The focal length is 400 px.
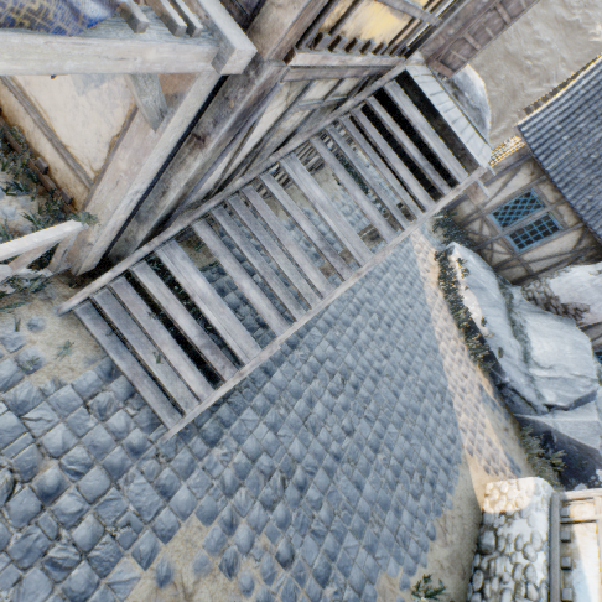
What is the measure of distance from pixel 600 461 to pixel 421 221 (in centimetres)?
816

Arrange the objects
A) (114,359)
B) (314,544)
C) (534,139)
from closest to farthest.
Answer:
(114,359), (314,544), (534,139)

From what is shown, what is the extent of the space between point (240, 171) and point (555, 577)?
6757 millimetres

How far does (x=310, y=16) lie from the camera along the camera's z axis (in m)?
2.57

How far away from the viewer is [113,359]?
3.97 meters

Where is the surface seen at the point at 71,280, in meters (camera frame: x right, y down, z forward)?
(-2.50, -0.22, 4.06)

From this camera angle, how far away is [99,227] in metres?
3.55

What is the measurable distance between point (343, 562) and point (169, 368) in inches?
124

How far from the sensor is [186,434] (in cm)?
424

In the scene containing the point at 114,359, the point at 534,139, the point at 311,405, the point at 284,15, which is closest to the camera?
the point at 284,15

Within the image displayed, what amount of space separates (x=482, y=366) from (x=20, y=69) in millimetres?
10325

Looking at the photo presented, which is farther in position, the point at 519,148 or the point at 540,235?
the point at 540,235

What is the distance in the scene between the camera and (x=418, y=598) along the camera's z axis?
5367 millimetres

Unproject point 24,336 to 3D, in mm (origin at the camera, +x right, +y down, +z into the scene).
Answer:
(-2626, 331, 3534)

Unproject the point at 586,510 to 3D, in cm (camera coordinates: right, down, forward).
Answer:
(421, 311, 652)

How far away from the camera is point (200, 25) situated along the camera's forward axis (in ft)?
6.97

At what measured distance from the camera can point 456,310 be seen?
1041cm

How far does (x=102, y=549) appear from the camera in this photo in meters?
3.30

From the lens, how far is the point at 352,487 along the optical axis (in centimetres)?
555

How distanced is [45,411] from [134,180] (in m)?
2.22

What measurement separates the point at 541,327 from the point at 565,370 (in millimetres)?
1420

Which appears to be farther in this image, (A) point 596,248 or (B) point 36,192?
(A) point 596,248

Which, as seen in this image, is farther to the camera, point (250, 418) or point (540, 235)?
point (540, 235)
